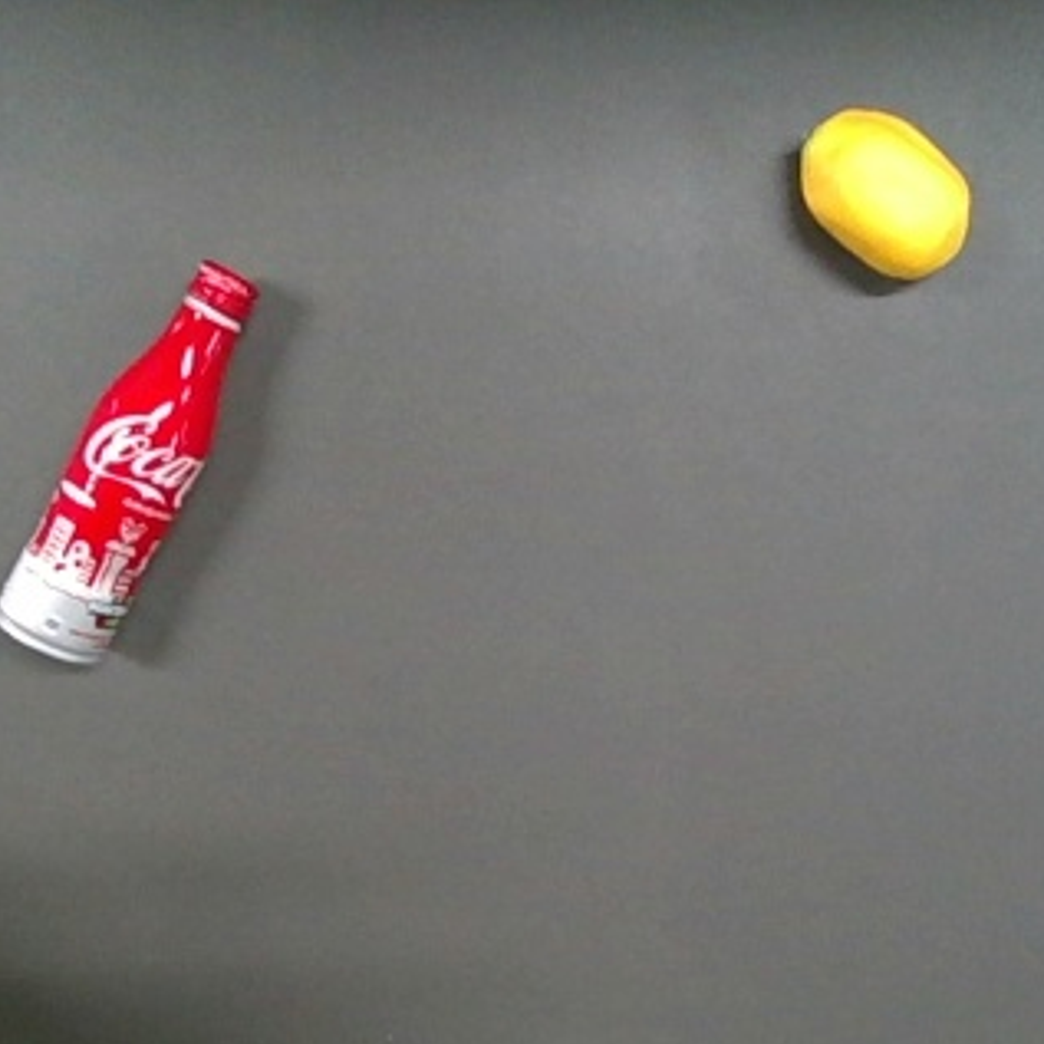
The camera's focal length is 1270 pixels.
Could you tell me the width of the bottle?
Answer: 5.0 centimetres
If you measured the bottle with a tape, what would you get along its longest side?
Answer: 18.9 centimetres
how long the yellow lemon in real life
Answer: 7.9 centimetres
